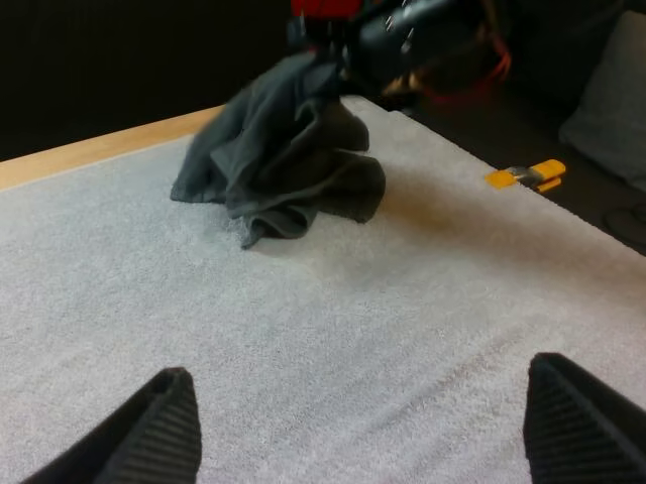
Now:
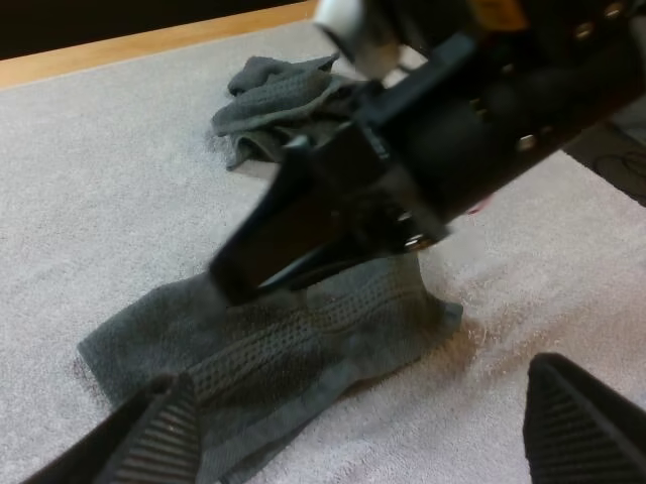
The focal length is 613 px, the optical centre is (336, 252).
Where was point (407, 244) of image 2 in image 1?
moved
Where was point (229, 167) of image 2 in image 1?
[244, 246]
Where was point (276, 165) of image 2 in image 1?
[287, 241]
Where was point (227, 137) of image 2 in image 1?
[241, 218]
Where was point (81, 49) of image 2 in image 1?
[100, 141]
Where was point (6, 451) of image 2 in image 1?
out of view
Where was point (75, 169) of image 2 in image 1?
[96, 257]
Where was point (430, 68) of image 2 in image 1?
moved
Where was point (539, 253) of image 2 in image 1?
[552, 315]
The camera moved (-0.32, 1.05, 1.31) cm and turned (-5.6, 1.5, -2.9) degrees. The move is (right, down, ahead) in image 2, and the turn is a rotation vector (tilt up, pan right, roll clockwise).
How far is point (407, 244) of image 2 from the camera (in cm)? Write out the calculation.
Match in image 1: it moved, so can't triangulate
Depth ≈ 24.7 cm
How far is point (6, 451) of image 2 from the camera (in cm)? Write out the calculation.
Match in image 1: out of view, so can't triangulate
Depth ≈ 37.2 cm
